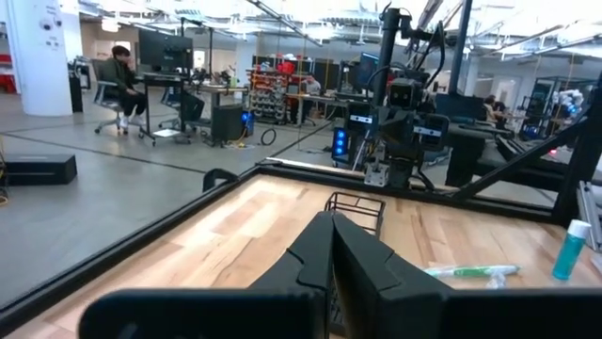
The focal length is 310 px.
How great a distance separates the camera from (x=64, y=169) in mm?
2415

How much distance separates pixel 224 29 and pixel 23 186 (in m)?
3.251

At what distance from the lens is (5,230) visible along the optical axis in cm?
177.7

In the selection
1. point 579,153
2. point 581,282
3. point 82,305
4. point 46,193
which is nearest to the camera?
point 82,305

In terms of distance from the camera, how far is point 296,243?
81 millimetres

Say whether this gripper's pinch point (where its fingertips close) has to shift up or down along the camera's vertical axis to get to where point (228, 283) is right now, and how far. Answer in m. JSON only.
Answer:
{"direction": "down", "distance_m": 0.126}

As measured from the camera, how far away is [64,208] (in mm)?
2069

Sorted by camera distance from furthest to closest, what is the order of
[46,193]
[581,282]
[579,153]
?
[46,193]
[579,153]
[581,282]

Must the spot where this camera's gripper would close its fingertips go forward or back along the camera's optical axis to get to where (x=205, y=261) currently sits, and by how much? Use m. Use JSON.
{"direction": "forward", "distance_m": 0.324}

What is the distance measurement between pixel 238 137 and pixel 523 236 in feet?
11.509

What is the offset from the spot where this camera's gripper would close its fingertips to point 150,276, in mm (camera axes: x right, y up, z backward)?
(-209, -117, -285)

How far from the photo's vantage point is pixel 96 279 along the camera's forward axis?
0.378 metres

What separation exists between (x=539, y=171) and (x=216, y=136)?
11.035ft

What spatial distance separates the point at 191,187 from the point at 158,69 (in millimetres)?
1736

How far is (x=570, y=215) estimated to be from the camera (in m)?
0.654

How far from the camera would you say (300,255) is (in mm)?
73

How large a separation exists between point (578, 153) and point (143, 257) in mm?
843

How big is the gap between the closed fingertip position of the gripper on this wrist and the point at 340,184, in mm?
663

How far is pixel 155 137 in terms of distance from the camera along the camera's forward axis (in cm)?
375.7

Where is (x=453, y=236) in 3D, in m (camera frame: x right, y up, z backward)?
(0.282, -0.121, -0.570)

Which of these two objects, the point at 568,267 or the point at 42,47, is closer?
the point at 568,267

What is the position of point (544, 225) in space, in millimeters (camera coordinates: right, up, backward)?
(526, -116, -659)

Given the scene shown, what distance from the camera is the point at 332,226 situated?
0.310 ft

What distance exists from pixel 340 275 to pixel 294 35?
4.917 metres

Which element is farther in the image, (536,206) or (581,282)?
(536,206)

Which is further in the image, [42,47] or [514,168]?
[42,47]

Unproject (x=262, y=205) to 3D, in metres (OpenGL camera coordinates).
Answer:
(-0.083, -0.068, -0.624)
